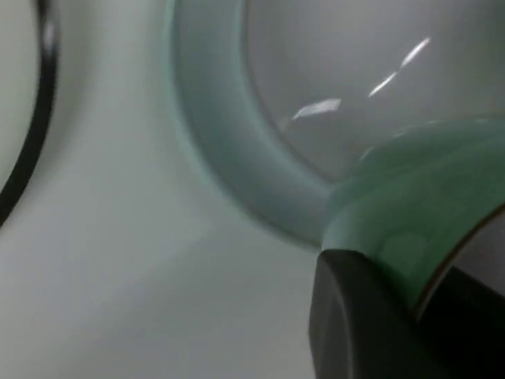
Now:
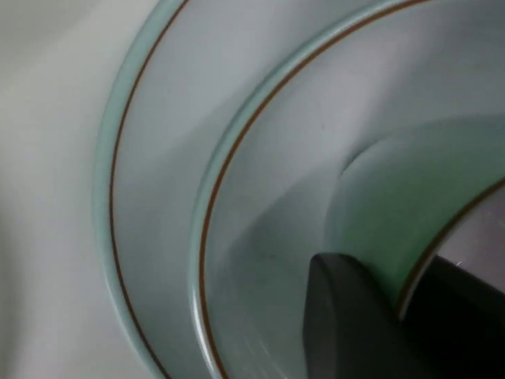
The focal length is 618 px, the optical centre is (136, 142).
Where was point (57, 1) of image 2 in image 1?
out of view
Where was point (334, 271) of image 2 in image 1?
on the gripper
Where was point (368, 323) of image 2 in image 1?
on the gripper
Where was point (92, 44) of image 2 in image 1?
out of view
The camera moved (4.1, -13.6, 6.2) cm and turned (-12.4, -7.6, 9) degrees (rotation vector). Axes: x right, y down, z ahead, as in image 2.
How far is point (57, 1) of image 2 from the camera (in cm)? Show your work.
In image 1: out of view, so can't triangulate
Depth ≈ 17.8 cm
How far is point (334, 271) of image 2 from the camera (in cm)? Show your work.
In image 1: it moves with the camera, so can't triangulate
Depth ≈ 10.6 cm
